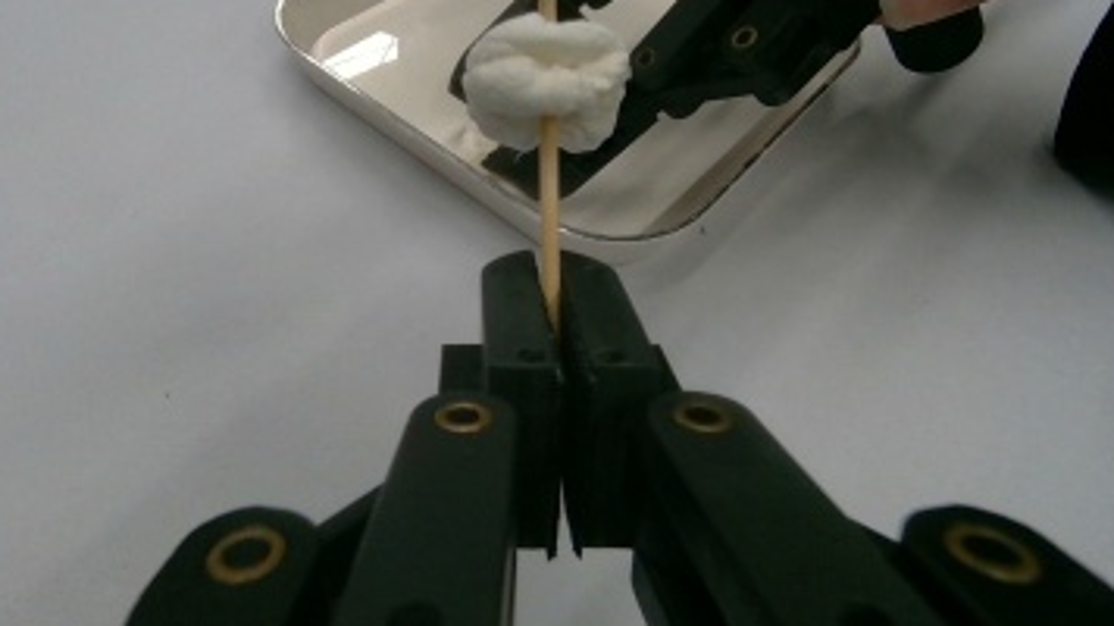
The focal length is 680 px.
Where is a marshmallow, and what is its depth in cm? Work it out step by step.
Pixel: (549, 70)
Endpoints: (464, 72), (622, 96)
Size in the image = sqrt((622 - 464)^2 + (96 - 72)^2) = 160 px
Real size ≈ 2.3 cm
Depth = focal length * real size / size in the image = 680 * 2.3 / 160 = 9.8 cm
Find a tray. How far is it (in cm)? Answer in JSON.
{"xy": [383, 17], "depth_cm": 24.1}
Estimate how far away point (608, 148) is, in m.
0.173
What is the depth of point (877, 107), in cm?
22.6
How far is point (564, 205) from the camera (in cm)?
19.1
